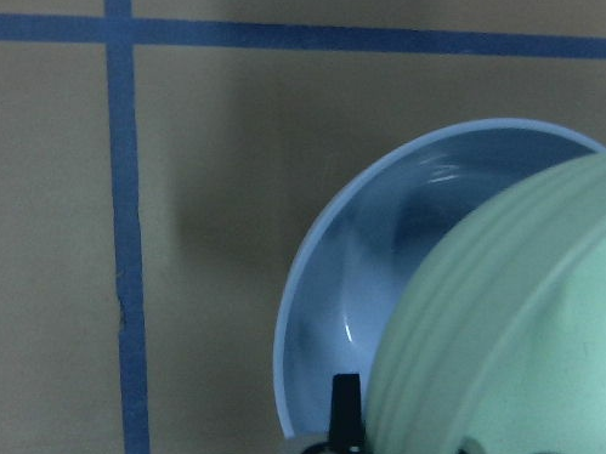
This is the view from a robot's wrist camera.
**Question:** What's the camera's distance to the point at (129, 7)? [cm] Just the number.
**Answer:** 21.8

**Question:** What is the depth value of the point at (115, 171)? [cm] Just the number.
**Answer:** 23.0

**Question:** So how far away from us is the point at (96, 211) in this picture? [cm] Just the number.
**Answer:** 23.1

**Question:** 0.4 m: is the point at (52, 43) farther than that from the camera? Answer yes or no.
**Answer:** no

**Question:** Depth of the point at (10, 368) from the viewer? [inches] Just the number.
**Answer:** 9.4

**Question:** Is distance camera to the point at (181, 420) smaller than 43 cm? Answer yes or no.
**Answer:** yes

